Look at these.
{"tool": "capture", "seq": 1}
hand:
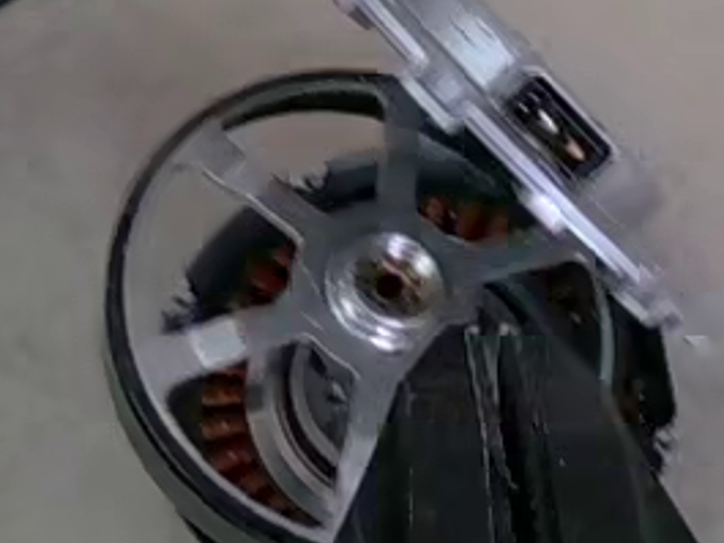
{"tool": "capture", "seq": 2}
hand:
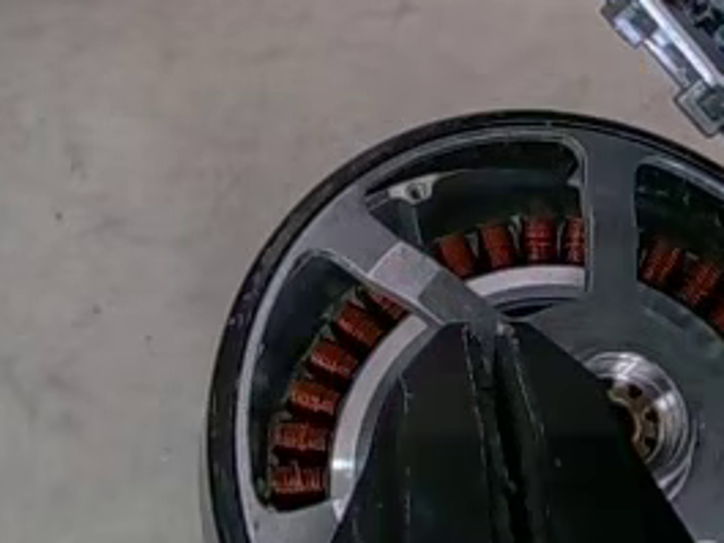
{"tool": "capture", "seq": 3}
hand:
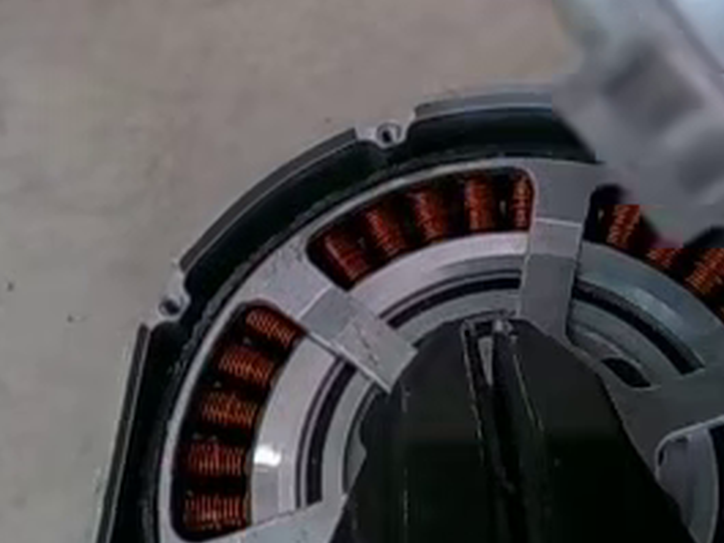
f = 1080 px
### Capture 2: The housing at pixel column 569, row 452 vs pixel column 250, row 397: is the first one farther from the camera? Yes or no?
No

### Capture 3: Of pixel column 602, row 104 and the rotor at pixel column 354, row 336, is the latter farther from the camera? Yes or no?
Yes

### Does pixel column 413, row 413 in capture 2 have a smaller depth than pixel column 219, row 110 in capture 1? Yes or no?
Yes

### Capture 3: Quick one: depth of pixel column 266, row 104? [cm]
16.3 cm

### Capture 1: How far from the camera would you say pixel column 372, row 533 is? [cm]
7.5 cm

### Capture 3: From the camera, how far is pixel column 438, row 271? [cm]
11.4 cm

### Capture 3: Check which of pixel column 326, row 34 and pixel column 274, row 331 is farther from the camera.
Pixel column 326, row 34

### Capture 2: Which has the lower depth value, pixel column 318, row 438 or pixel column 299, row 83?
Pixel column 318, row 438

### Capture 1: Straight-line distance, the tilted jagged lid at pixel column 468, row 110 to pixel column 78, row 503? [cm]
10.3 cm

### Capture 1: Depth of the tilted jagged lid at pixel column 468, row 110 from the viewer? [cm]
14.4 cm

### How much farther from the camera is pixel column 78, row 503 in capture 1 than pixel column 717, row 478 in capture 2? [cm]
9.0 cm

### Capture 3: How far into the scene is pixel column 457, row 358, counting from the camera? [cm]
9.2 cm

